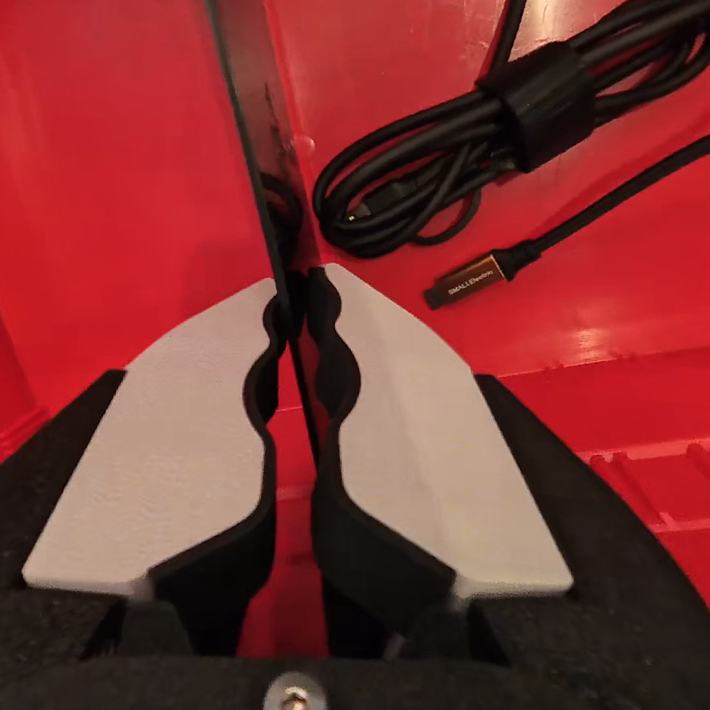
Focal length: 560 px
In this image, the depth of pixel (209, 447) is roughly 7.9 centimetres.
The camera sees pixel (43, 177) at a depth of 18.5 centimetres.
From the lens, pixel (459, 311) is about 19.1 centimetres away.
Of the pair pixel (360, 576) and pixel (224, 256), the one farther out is pixel (224, 256).
